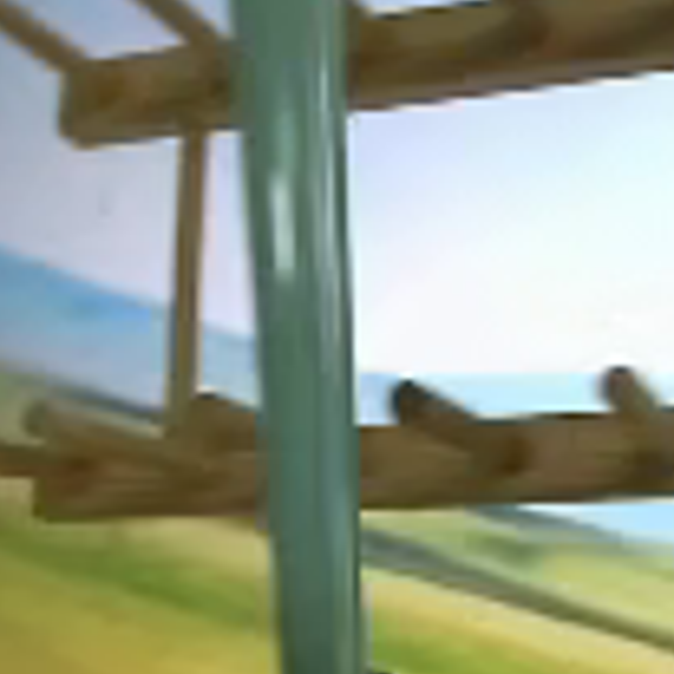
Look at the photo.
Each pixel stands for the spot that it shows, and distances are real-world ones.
Going straight from the spot at 624,520 to the spot at 670,166 covers 99 millimeters.
The picture puts the spot at 670,166 at a depth of 442 millimeters.
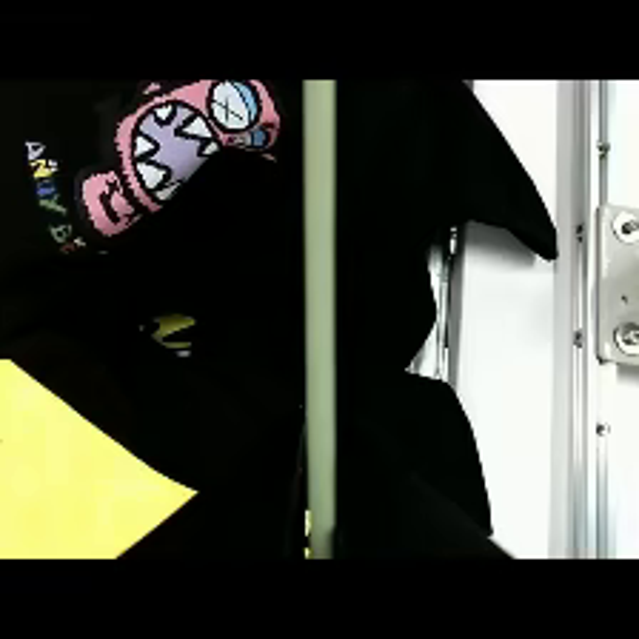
Going straight from the spot at 449,278 to the spot at 566,246 covers 77 millimeters.
The picture puts the spot at 537,303 at a depth of 418 millimeters.
